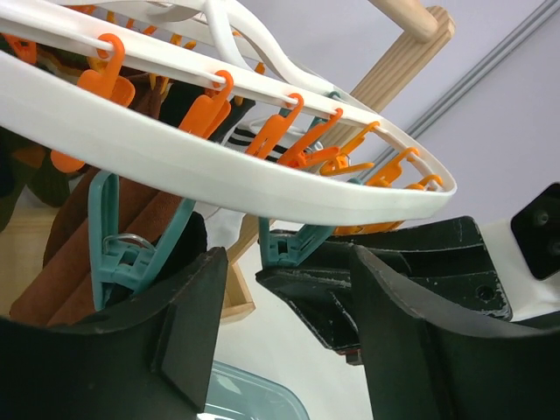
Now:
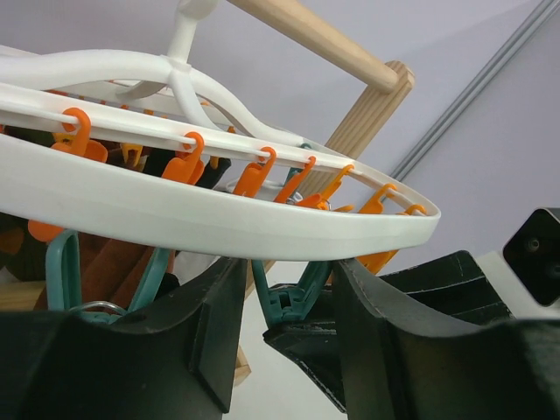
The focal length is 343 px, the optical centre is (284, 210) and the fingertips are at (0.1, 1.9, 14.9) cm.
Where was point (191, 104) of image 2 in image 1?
[224, 37]
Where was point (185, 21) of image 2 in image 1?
out of view
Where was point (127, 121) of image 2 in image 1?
[160, 53]
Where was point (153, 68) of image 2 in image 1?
out of view
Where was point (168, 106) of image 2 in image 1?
[199, 33]
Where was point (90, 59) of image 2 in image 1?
out of view
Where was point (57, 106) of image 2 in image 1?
[93, 30]
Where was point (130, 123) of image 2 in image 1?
[163, 56]
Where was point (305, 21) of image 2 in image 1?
out of view
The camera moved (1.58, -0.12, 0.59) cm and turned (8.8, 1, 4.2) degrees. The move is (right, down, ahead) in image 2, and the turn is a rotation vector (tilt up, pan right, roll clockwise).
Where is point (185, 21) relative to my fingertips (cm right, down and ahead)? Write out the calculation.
Same point in image 1: out of view, so can't triangulate
Depth by eye ≈ 23.8 cm
Right of the camera ≈ -7.0 cm
Down from the camera ≈ -13.3 cm
From the fingertips = (right, down, depth) - fingertips = (-7.0, -13.3, 23.8) - (0.1, 1.9, 14.9) = (-7.1, -15.2, 8.9) cm
Is that point where the fingertips would close? no
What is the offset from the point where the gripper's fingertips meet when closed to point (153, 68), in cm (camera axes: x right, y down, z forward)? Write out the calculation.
Same point in image 1: out of view, so can't triangulate
Depth by eye ≈ 23.4 cm
Right of the camera = (x - centre x) * depth / focal length = (153 - 284) * 23.4 / 343 = -8.9 cm
Down from the camera = (y - centre y) * depth / focal length = (68 - 210) * 23.4 / 343 = -9.7 cm
From the fingertips = (right, down, depth) - fingertips = (-8.9, -9.7, 23.4) - (0.1, 1.9, 14.9) = (-9.0, -11.6, 8.5) cm
Is that point where the fingertips would close? no
